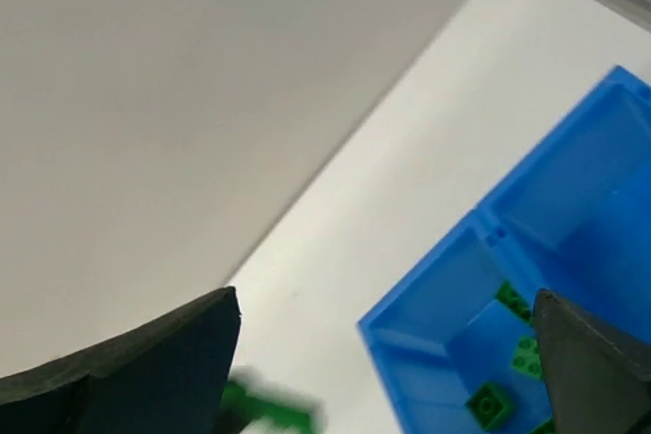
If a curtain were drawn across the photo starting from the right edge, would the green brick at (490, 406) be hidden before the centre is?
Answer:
yes
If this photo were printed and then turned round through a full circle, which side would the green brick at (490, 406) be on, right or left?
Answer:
right
